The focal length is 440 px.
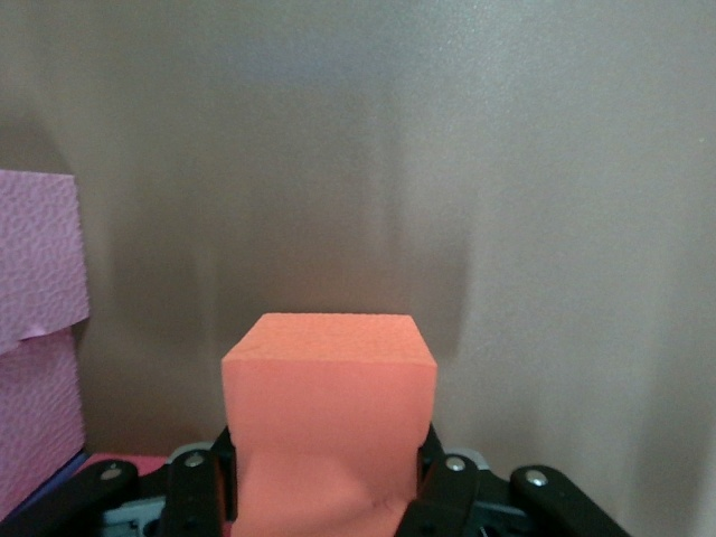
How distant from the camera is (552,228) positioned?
0.558 ft

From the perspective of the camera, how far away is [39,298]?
0.156 metres

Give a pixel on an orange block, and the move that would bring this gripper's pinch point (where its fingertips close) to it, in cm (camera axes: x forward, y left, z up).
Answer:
(329, 431), offset (-4.3, -0.1, 1.8)

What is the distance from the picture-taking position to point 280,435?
0.397ft

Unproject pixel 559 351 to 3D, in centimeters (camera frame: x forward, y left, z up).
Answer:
(17.9, -8.2, -3.3)

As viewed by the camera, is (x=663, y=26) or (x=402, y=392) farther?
(x=663, y=26)

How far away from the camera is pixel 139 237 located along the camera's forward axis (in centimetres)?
17.6

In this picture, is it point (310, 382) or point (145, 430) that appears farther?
point (145, 430)

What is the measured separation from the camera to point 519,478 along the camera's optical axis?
0.108 meters

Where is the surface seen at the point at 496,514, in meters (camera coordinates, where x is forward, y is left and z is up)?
(0.104, -0.033, -0.058)

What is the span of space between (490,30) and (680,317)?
0.136 metres

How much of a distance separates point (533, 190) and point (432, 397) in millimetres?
94

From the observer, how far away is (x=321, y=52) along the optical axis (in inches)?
6.34

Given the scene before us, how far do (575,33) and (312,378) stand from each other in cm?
15.3

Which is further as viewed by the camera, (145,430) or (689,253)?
(145,430)

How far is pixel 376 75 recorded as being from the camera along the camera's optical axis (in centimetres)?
16.2

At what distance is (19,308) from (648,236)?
23.3 cm

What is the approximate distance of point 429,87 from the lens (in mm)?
162
